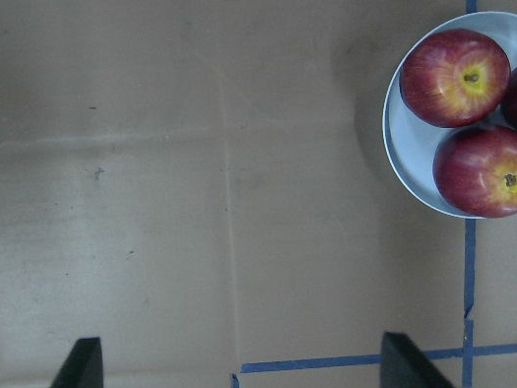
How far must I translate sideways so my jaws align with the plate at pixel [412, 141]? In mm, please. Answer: right: 178 mm
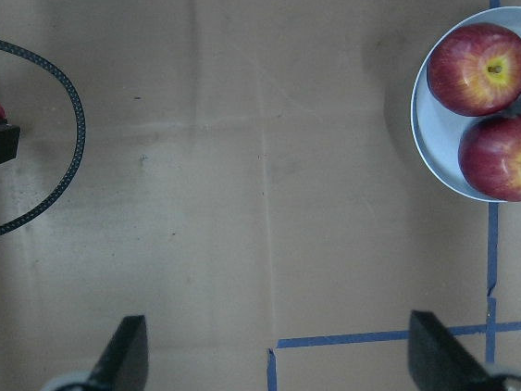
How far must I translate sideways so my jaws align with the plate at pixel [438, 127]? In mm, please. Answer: right: 176 mm
